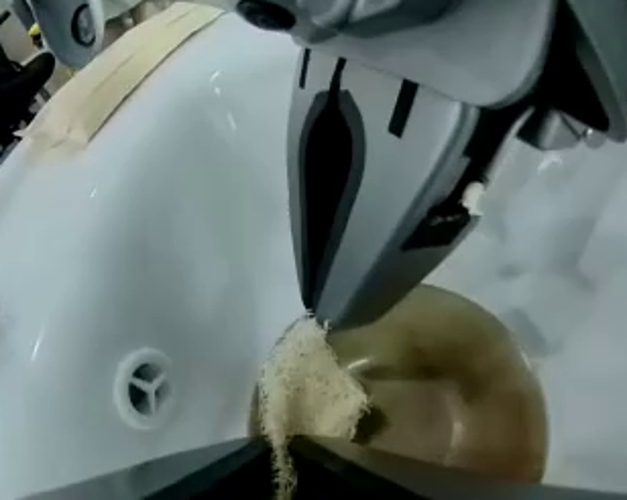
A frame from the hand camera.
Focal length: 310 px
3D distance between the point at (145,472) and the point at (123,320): 6 cm.
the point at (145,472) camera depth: 6 cm.
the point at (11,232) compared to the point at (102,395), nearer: The point at (102,395).
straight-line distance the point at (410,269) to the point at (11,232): 17 cm.
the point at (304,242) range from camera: 13 cm.
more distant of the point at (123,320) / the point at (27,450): The point at (123,320).
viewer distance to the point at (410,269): 10 cm.
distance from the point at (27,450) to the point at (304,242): 13 cm.
